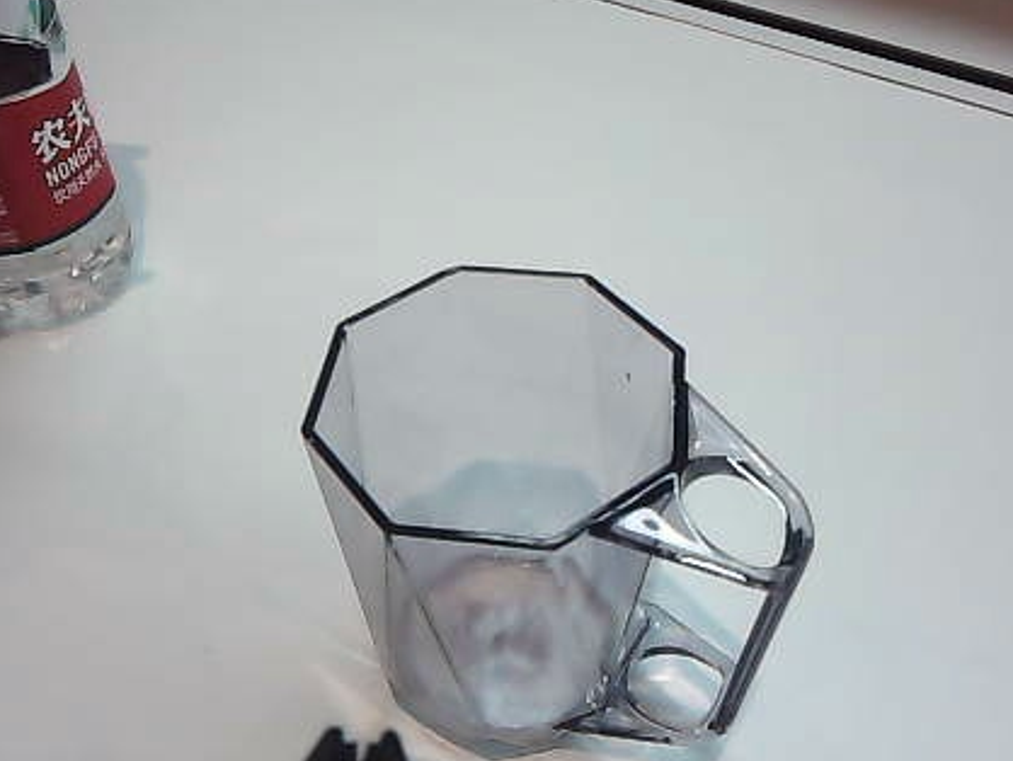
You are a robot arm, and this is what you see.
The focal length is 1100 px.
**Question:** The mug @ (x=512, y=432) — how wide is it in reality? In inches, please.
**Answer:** 3.4 in

